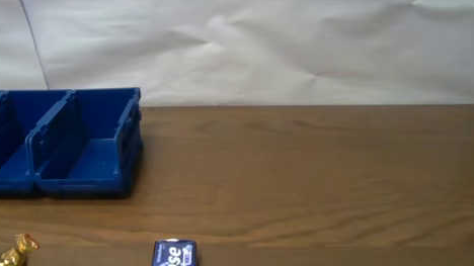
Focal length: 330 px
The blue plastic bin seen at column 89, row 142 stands 83 millimetres high.
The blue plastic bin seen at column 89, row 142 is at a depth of 503 millimetres.
